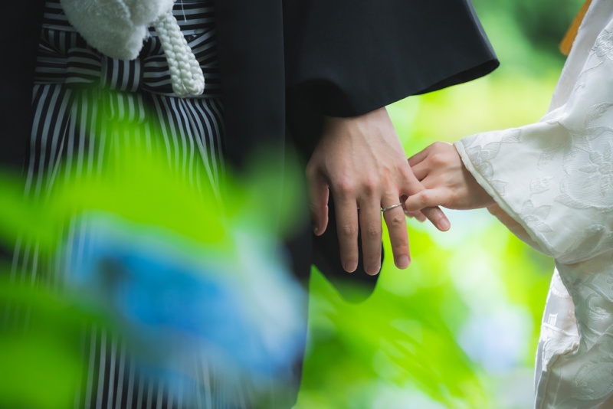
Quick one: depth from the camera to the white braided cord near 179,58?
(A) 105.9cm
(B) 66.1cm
A
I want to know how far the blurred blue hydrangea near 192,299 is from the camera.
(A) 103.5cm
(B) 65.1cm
B
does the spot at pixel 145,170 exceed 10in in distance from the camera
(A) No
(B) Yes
B
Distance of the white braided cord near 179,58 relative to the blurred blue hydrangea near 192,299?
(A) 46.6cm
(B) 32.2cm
A
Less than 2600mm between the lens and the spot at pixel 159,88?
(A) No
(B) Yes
B
